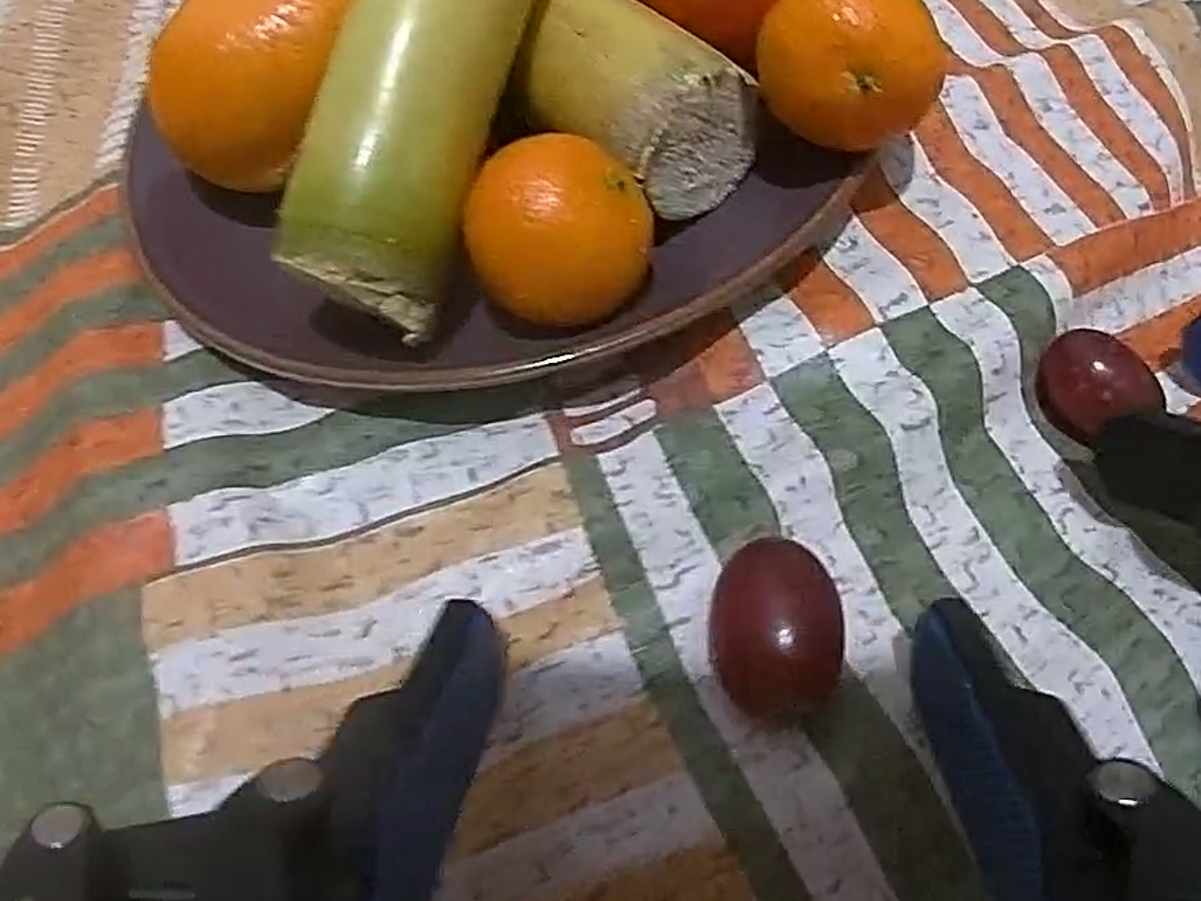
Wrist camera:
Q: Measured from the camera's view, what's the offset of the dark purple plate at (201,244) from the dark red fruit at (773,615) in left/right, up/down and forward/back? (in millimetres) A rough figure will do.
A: left by 122 mm, up by 66 mm, forward by 39 mm
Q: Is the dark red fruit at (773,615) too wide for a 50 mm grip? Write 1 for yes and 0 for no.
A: 0
